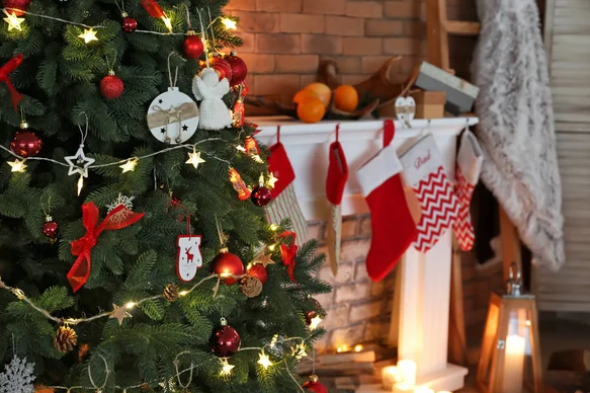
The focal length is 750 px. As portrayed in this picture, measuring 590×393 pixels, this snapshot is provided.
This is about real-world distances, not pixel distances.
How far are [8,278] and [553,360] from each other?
226 cm

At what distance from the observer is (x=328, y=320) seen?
2859mm

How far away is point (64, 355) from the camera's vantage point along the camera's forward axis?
145 centimetres

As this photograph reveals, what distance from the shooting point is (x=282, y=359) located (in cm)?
160

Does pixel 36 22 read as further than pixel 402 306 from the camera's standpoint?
No

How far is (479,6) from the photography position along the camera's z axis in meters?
2.96

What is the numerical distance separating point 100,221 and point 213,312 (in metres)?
0.31

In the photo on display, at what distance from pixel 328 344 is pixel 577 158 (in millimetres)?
1315

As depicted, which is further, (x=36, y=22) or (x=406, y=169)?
(x=406, y=169)

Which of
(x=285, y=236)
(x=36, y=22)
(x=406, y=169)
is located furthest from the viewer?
(x=406, y=169)

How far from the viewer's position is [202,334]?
4.73 feet

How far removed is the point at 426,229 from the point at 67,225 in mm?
1540

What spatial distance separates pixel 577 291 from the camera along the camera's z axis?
323cm

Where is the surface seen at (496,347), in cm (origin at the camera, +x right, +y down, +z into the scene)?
(74, 55, 275)

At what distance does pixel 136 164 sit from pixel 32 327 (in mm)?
349

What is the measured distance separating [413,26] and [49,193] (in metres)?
1.99

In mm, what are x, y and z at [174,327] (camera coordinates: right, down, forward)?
(-226, 246, 1412)

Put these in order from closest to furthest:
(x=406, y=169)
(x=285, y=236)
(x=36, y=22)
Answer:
1. (x=36, y=22)
2. (x=285, y=236)
3. (x=406, y=169)

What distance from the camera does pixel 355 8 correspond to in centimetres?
280

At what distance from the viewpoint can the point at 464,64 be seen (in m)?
3.19

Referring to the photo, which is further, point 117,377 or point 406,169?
point 406,169

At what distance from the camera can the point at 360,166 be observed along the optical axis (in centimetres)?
248

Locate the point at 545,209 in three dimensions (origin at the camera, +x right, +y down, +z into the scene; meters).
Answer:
(0.99, 0.05, 2.96)
